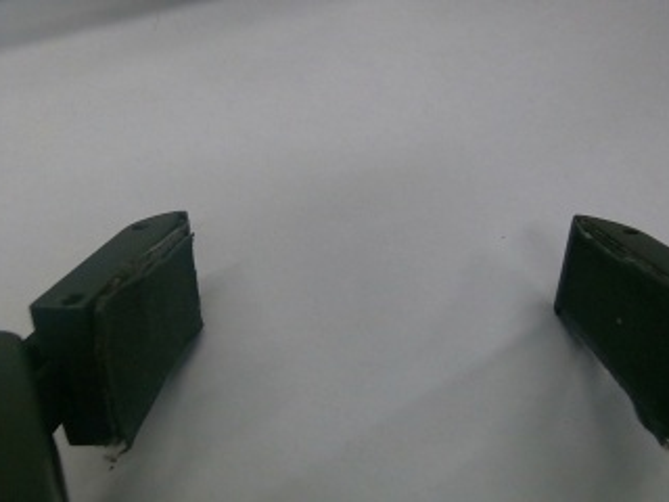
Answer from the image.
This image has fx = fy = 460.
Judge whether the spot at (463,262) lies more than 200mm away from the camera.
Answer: no
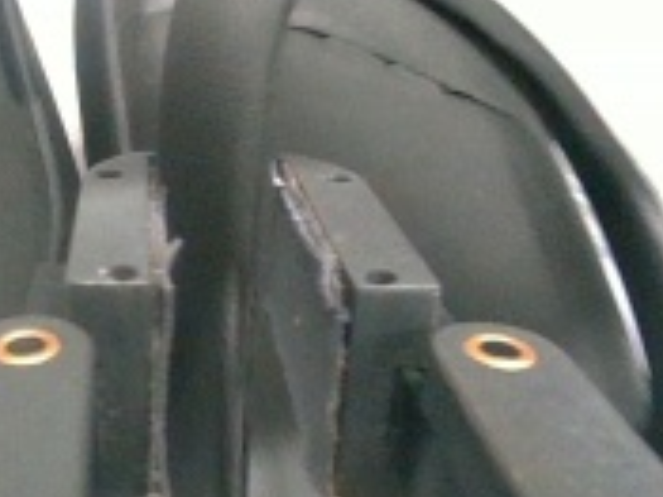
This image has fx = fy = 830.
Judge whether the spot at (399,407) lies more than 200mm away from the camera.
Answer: no
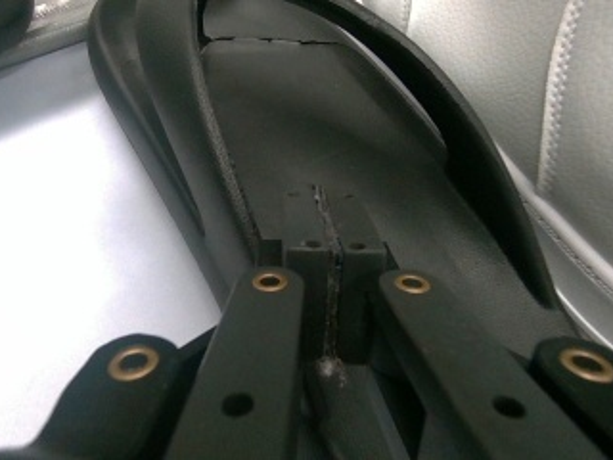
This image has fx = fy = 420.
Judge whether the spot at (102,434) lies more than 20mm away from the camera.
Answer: yes
